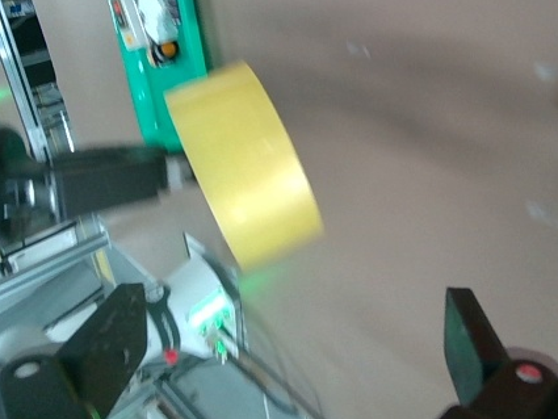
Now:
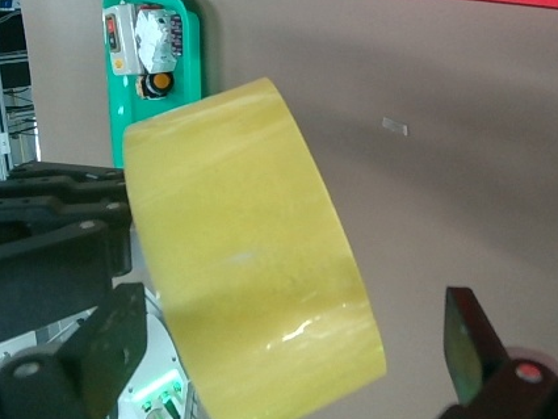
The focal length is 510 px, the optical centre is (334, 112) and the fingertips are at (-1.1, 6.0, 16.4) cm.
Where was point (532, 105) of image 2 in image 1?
[454, 14]
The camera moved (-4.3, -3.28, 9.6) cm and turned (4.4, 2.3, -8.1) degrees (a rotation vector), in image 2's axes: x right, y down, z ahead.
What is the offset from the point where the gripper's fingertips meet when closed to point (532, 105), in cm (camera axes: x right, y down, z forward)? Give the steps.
In image 1: (454, 14)
Lens distortion: small
Corrected for the turn = (454, 14) rotated by (-4.4, -2.3, 8.1) degrees = (441, 71)
Shift in x = 441 - 532 = -91 px
Pixels from centre = 441 - 334 = 107 px
Depth = (focal length * move right - pixels from centre * move ahead) / shift = (510 * (-4.3) - 107 * 9.6) / (-91) = (-2193 - 1027.2) / (-91) = -3220.2 / (-91) = 35.4 cm
Right of the camera = (x - centre x) * depth / focal length = (532 - 334) * 35.4 / 510 = 13.7 cm
Down from the camera = (y - centre y) * depth / focal length = (105 - 112) * 35.4 / 510 = -0.5 cm
Offset = (right, down, depth) - fingertips = (13.7, -0.5, 35.4) - (-1.1, 6.0, 16.4) = (14.8, -6.5, 19.0) cm
Between the fingers? no
